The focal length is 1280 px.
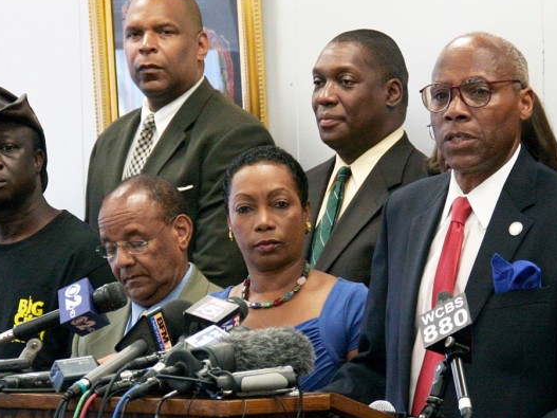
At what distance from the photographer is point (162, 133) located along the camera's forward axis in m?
5.07

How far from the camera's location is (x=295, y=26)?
19.1ft

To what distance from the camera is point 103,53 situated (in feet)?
20.0

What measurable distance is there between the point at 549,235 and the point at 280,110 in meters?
2.78

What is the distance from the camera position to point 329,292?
12.4 ft

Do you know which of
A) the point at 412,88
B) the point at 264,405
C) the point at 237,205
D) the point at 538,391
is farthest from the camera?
the point at 412,88

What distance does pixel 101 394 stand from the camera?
259cm

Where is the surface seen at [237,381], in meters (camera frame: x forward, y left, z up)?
(2.51, 0.08, -0.34)

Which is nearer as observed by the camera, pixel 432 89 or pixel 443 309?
pixel 443 309

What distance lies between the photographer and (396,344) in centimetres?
336

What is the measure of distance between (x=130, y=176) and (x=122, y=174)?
0.41 metres

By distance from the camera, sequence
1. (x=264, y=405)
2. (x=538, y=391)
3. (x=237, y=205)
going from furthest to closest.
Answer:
(x=237, y=205), (x=538, y=391), (x=264, y=405)

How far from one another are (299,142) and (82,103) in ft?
3.77

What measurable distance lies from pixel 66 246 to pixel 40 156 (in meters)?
0.42

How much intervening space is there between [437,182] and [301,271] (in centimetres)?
54

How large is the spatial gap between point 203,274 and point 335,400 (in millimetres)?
1924

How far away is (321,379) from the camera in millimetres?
3592

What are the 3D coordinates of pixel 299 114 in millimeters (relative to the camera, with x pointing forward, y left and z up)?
(5809, -96, 427)

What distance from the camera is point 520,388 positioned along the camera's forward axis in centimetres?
312

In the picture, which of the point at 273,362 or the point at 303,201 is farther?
the point at 303,201

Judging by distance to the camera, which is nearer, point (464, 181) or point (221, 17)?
point (464, 181)

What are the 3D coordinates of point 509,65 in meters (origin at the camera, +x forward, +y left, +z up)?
(3.45, -0.62, 0.39)

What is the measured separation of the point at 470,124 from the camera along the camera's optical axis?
3376 millimetres
